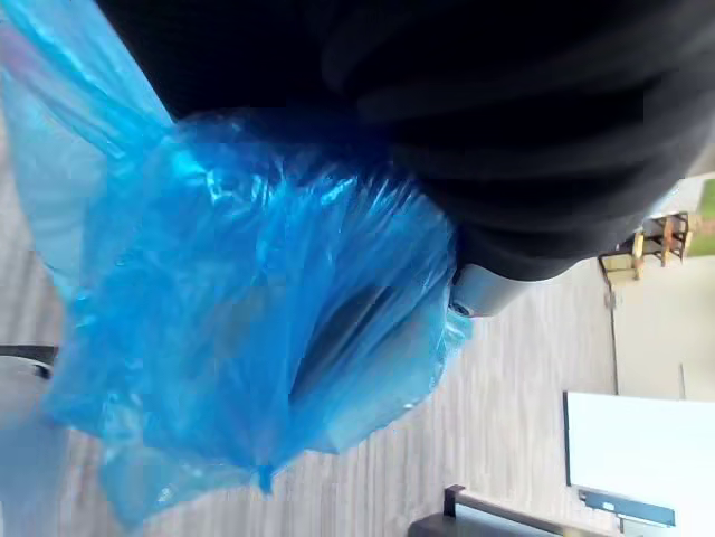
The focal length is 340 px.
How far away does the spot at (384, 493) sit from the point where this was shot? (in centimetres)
The spot at (384, 493) sits 104.6 cm from the camera.

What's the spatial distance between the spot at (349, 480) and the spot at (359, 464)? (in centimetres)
The estimated distance from the spot at (359, 464) to the spot at (349, 480) is 5.0 cm.

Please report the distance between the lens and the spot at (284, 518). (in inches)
Looking through the camera, the spot at (284, 518) is about 31.5 in away.

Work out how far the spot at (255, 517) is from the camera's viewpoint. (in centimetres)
Along the camera's viewing axis, the spot at (255, 517) is 75.4 cm out.

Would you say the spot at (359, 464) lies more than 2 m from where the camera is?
no

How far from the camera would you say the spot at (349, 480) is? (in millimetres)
From the viewpoint of this photo, the spot at (349, 480) is 945 mm away.

